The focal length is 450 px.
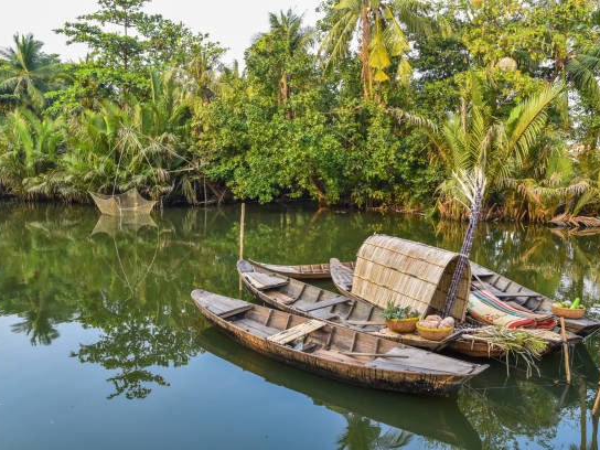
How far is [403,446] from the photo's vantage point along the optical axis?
4114 mm

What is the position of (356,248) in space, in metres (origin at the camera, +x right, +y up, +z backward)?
(1.56, -0.65, -12.53)

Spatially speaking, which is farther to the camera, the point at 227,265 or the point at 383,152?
the point at 383,152

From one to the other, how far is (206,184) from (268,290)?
1685 cm

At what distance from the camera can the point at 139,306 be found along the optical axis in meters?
7.87

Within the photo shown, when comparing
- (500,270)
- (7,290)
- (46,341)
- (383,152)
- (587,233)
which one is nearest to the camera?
(46,341)

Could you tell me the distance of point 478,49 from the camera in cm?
1711

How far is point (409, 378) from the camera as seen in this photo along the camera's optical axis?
14.7ft

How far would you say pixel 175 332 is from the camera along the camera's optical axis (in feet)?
21.8

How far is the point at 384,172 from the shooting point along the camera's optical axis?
18.7 meters

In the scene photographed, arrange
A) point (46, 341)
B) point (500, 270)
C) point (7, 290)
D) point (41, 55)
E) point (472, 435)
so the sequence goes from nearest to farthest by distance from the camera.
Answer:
point (472, 435), point (46, 341), point (7, 290), point (500, 270), point (41, 55)

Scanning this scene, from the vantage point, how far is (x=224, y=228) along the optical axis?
53.5ft

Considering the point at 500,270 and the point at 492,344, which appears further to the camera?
the point at 500,270

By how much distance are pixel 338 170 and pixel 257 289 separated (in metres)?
13.2

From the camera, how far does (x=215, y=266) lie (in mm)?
10626

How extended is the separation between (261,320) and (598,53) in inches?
672

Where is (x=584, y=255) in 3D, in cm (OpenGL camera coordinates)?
(738, -79, -1197)

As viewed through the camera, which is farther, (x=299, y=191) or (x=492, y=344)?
(x=299, y=191)

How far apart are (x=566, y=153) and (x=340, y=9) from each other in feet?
34.8

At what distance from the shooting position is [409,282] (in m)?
6.38

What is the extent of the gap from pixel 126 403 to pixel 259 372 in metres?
1.51

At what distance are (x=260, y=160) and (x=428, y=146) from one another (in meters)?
6.93

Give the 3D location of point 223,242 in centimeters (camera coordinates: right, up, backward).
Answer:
(-231, -52, -1361)
